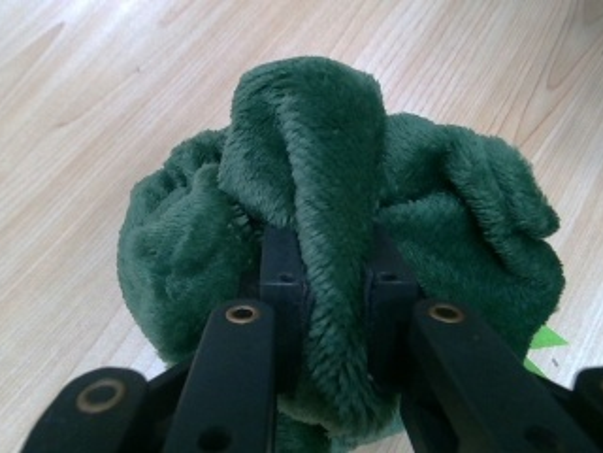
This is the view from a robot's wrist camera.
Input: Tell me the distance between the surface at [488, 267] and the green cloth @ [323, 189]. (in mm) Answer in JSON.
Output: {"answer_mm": 47}
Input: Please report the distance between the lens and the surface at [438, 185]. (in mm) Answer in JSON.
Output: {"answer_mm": 110}
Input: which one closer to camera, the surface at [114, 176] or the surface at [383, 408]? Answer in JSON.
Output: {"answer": "surface at [383, 408]"}
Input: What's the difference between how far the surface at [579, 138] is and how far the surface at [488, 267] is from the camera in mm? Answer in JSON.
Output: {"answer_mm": 142}
